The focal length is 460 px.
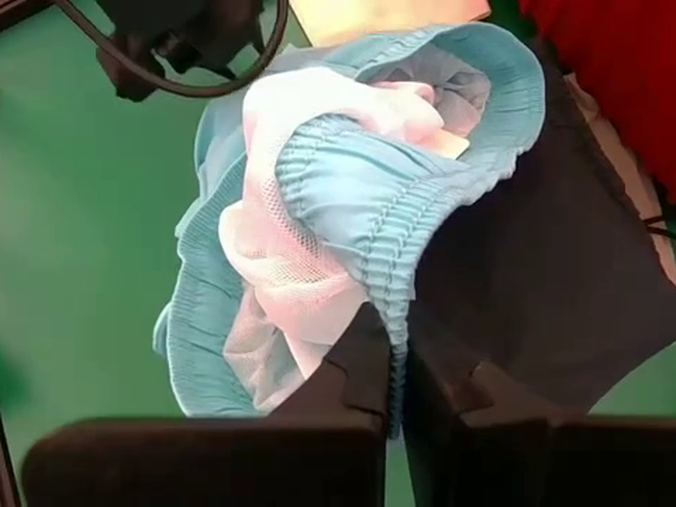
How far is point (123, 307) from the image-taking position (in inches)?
18.20

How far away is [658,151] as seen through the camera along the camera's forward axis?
1.209 feet

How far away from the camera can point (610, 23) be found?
34.4cm

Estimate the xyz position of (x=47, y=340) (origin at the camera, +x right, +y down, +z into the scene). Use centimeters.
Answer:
(-29.7, 8.9, 46.7)

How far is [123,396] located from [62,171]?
0.869ft

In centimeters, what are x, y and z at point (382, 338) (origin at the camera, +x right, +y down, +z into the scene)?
(0.8, 1.6, 8.5)

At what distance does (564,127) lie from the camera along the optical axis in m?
0.372

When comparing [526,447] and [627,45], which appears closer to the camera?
[526,447]

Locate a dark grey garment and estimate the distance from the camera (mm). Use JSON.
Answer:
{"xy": [555, 282], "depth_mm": 345}

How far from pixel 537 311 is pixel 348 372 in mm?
315

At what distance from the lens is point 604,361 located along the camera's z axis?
12.98 inches

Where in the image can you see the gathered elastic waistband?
(365,275)

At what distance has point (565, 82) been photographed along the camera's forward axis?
383 mm

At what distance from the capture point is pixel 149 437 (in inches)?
1.36

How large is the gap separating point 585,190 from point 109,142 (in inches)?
19.13

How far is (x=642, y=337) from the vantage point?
0.324 meters

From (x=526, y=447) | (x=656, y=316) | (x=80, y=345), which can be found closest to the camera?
(x=526, y=447)

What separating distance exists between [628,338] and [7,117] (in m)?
0.685

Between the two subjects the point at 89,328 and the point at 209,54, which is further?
the point at 89,328
